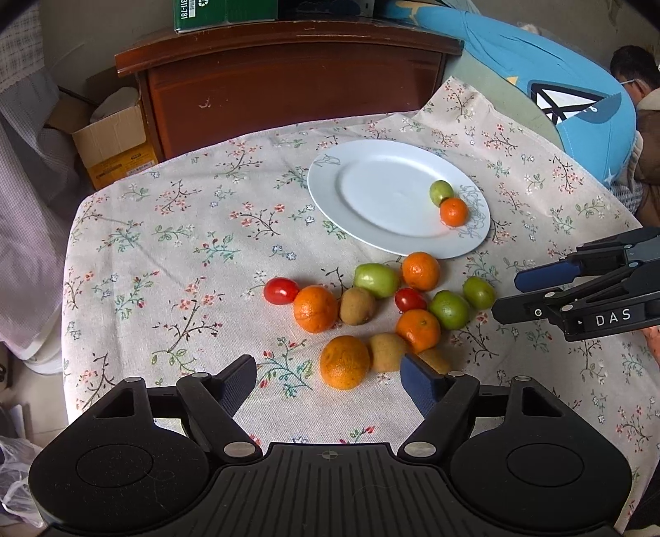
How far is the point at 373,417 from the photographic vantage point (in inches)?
7.29

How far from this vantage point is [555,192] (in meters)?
0.325

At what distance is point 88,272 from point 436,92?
52.2 centimetres

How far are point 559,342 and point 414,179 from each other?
0.243 metres

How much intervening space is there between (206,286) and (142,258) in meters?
0.078

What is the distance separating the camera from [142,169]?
1.435 ft

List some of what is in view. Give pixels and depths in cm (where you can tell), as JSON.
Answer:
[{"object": "dark wooden cabinet", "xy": [288, 83], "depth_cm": 32.9}, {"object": "kiwi", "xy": [387, 351], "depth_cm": 19.0}, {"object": "green box", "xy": [222, 13]}, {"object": "person", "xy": [635, 78]}, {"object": "white plate", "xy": [371, 223], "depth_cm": 28.3}, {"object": "blue cushion", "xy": [556, 83], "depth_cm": 25.2}]

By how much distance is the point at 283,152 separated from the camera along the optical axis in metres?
0.350

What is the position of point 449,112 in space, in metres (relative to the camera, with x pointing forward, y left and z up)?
(0.415, -0.190, 0.278)

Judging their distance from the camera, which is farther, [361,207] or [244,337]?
[361,207]

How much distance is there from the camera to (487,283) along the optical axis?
234 millimetres

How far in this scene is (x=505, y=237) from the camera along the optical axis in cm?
29.9

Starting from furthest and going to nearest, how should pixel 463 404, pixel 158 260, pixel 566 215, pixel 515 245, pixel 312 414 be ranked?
pixel 566 215 → pixel 515 245 → pixel 158 260 → pixel 312 414 → pixel 463 404

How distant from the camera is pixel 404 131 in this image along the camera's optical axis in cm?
42.1

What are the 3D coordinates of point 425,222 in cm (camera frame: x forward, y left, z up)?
(29.9, -9.5, 6.4)

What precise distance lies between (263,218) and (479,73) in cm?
40.4

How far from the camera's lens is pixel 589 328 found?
0.121 meters

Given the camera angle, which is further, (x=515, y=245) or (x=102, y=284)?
(x=515, y=245)
